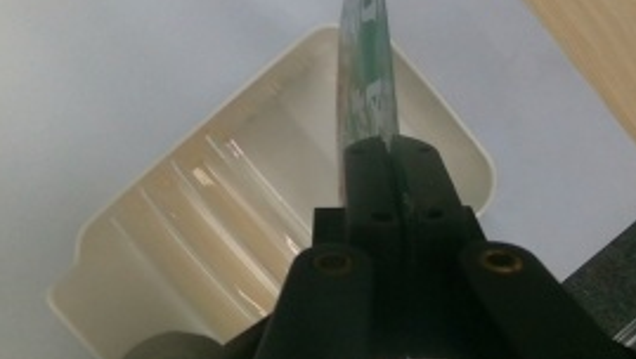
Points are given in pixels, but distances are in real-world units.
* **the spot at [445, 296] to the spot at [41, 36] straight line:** 14.7 inches.
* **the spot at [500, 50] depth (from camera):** 14.3 inches.
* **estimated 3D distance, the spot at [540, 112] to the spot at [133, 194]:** 11.4 inches.
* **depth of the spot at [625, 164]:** 14.7 inches.
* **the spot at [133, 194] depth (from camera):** 13.2 inches.
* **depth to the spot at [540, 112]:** 14.5 inches.
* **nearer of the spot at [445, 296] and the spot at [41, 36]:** The spot at [445, 296].
